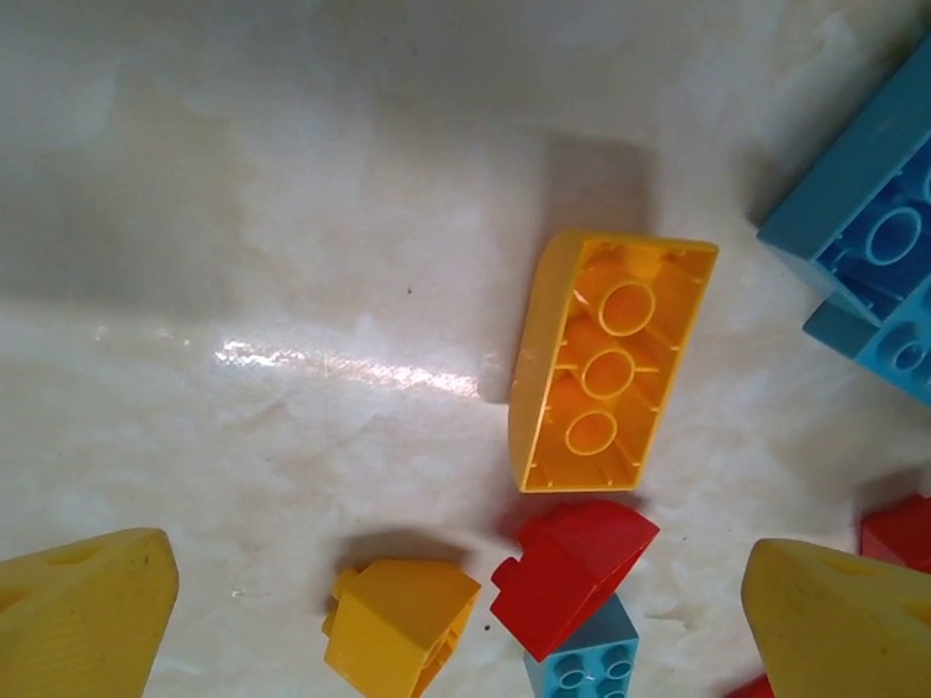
Question: Would a gripper entering from the right border of the photo reach the orange lego at column 616, row 298 sooner than one entering from the left border?
Answer: yes

Question: Suppose the image were accidentally flipped left-to-right. On which side of centre would the orange lego at column 616, row 298 then be, right or left?
Answer: left

